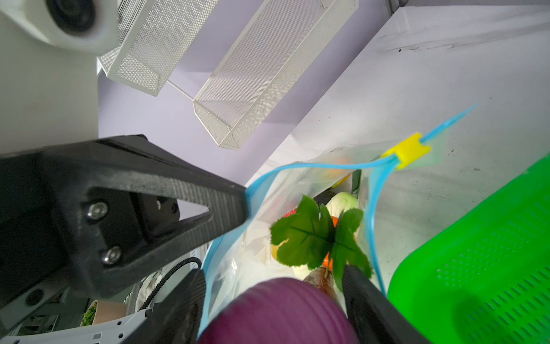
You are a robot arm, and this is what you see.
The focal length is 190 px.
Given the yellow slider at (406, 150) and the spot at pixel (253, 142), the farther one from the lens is the spot at pixel (253, 142).
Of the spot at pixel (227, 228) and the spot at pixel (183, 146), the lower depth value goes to the spot at pixel (227, 228).
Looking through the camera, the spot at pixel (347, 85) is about 45.4 cm away.
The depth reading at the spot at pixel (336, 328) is 6.4 cm.
